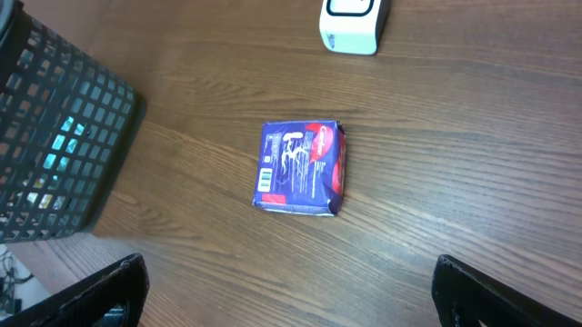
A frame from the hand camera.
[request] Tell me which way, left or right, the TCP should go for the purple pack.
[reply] Right
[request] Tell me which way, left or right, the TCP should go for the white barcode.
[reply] Left
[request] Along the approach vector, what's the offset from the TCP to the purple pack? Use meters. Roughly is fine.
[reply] 0.30 m
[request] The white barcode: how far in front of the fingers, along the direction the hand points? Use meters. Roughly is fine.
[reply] 0.31 m
